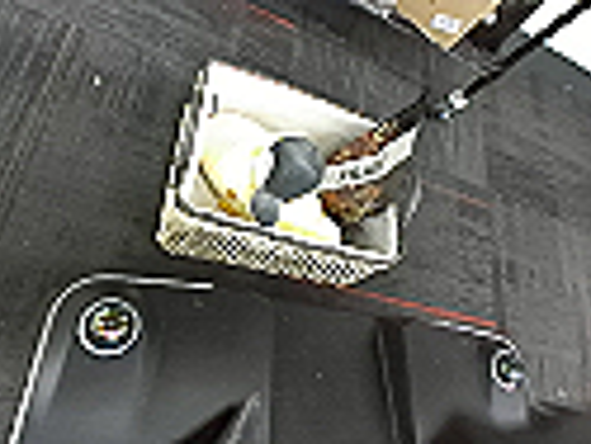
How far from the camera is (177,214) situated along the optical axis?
0.609 m

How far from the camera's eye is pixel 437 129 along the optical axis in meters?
1.163

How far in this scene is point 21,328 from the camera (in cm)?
62.2

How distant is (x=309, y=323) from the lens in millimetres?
570

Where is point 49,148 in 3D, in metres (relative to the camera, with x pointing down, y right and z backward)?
(-0.121, -0.408, -0.721)

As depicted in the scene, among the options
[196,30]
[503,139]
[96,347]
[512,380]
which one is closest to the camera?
[96,347]

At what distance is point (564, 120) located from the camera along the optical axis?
148.7 cm

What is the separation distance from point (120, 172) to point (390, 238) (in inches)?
19.26

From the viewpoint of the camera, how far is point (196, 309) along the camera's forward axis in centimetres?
47.1

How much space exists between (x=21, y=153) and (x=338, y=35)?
789 millimetres

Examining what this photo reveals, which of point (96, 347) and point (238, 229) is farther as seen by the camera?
point (238, 229)

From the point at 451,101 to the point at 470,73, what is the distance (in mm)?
312

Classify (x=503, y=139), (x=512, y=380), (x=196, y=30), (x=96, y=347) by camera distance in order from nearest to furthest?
(x=96, y=347) → (x=512, y=380) → (x=196, y=30) → (x=503, y=139)

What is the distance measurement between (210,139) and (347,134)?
10.52 inches

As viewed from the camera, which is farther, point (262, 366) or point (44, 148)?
point (44, 148)

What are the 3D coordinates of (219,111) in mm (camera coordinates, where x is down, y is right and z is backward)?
(-206, -139, -796)

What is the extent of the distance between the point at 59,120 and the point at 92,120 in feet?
0.168

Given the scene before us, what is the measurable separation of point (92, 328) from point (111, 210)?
1.172 ft

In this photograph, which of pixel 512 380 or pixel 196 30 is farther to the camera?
pixel 196 30

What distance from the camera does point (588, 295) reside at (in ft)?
4.005

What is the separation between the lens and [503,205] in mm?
1181

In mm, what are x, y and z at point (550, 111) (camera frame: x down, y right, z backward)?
(-391, 899, -1463)

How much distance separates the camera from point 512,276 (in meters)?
1.105
